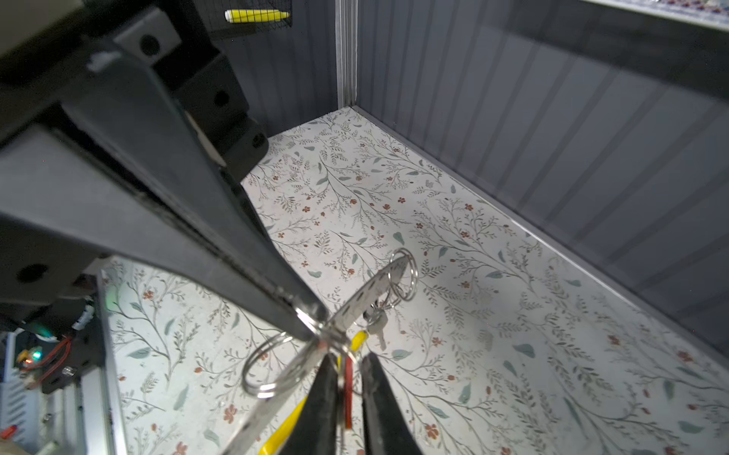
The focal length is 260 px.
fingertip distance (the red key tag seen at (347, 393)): 0.010 m.
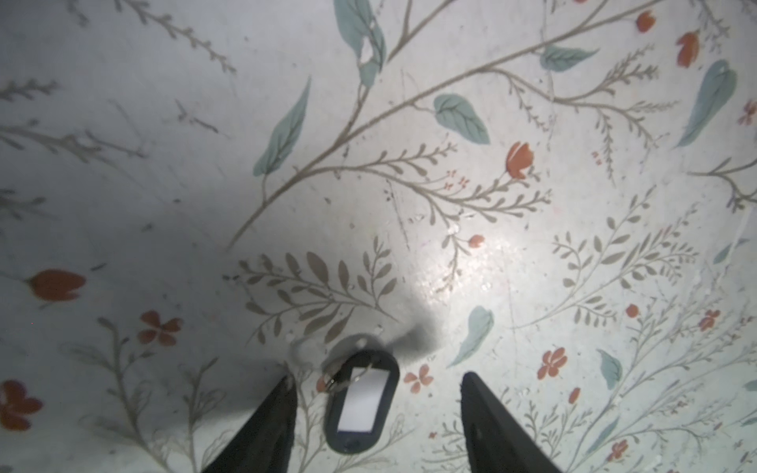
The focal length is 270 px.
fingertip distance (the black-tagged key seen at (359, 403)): 0.014 m.
